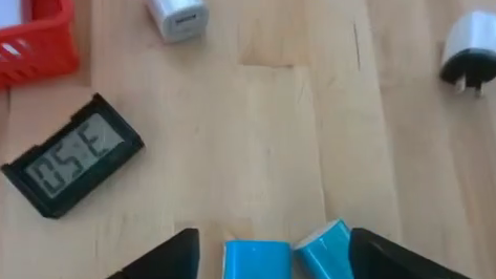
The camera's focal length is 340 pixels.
1. To tow the white charger farther from the white plug, which way should the robot drag it, left or right?
left
2. Hit the white plug from its right side, as seen in the image: would it move toward the picture's middle?
yes
